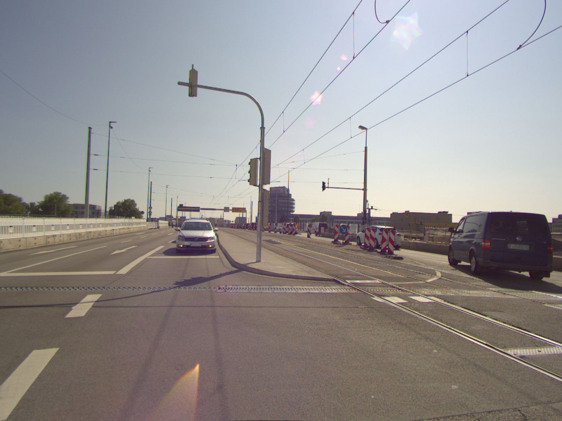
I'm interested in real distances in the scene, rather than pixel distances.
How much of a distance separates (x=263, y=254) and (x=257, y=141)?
4.05m

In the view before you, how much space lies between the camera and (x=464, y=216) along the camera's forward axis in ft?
40.4

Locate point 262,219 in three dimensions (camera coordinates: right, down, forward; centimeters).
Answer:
(-63, 29, 1148)

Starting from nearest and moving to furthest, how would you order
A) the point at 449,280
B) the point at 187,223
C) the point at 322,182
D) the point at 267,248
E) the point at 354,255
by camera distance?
the point at 449,280 → the point at 354,255 → the point at 267,248 → the point at 187,223 → the point at 322,182

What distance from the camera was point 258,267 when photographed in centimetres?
968

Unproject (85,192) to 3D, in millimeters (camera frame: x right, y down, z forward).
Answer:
(-18673, -1656, 32415)

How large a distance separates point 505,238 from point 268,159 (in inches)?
292

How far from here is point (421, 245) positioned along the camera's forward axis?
72.7 feet

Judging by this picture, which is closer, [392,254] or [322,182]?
[392,254]

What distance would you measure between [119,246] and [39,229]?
551 cm

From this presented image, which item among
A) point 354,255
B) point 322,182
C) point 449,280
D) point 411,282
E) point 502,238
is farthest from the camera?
point 322,182

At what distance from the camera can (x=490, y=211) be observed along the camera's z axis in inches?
404

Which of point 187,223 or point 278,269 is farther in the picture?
point 187,223

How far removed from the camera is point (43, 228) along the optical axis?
1879 centimetres

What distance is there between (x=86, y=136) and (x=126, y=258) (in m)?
25.6

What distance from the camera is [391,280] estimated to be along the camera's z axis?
327 inches

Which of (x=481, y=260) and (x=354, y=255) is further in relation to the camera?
(x=354, y=255)

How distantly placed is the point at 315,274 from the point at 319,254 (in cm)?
532

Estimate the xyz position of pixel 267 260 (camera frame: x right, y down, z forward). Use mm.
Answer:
(-432, 1546, 11023)

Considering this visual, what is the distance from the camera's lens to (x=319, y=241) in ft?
71.2

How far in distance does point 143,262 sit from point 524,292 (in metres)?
10.3

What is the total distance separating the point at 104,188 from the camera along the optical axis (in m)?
39.4

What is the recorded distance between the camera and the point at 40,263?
418 inches
